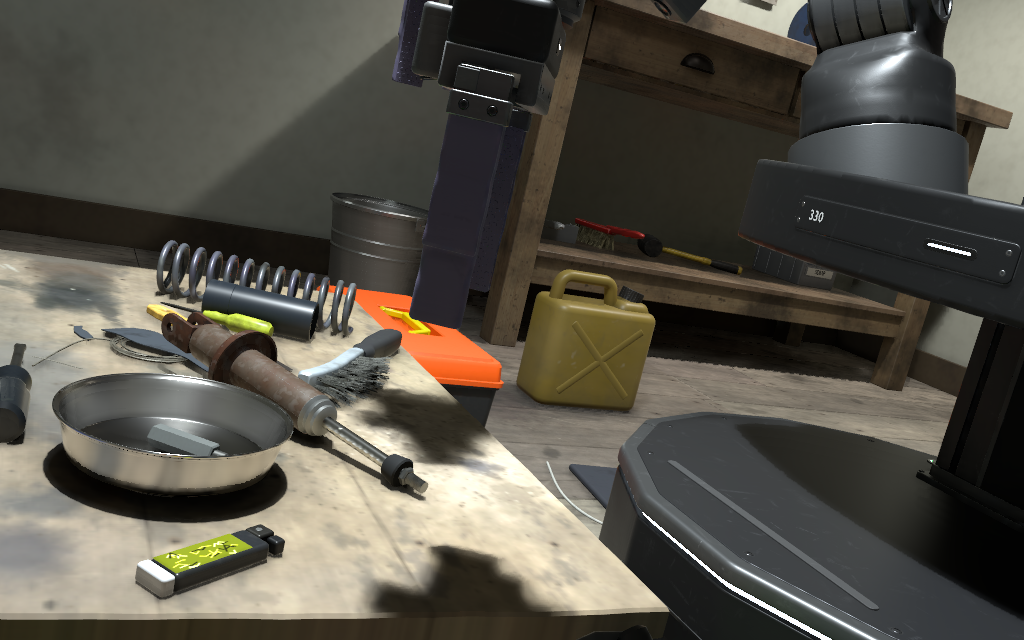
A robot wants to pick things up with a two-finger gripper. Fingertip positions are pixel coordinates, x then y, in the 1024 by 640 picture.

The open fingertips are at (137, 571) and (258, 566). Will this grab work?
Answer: No

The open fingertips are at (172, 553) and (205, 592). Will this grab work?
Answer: Yes

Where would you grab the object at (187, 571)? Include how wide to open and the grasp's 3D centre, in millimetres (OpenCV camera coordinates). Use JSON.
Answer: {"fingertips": [[176, 543], [247, 588]], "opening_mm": 59, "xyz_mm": [-165, 134, 512]}

